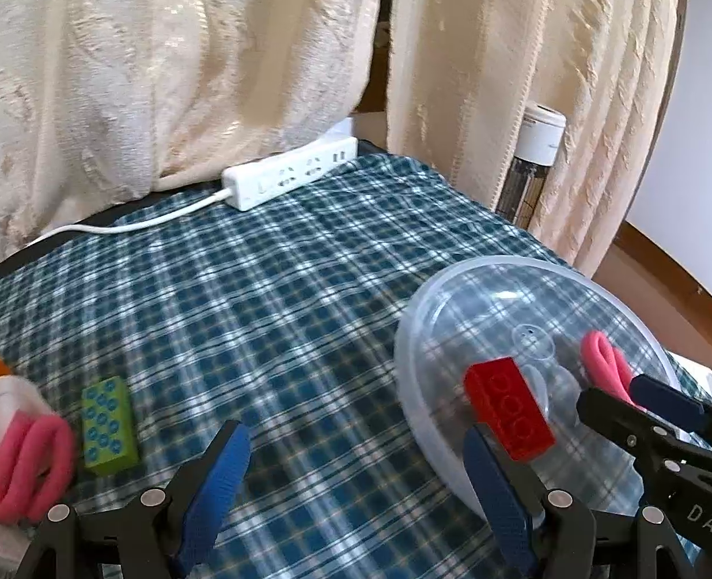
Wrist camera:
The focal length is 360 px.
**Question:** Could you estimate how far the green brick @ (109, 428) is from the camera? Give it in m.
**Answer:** Close to 0.161 m.

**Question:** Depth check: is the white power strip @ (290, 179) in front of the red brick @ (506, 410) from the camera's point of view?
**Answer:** no

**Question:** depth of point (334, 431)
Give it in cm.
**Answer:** Roughly 19.1 cm from the viewpoint.

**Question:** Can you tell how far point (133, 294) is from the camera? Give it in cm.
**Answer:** Maybe 26.7 cm.

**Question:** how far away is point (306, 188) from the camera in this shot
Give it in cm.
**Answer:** 41.6 cm or so.

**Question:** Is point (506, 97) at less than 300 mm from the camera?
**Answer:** no

